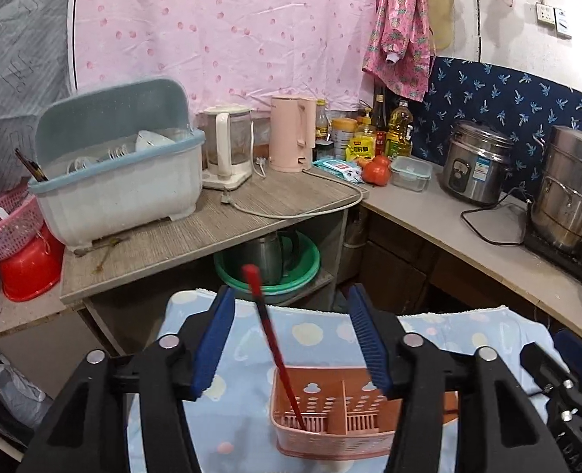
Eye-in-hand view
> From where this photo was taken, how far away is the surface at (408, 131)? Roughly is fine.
around 968 mm
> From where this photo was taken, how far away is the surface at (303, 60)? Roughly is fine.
around 827 mm
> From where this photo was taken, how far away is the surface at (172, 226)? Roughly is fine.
around 552 mm
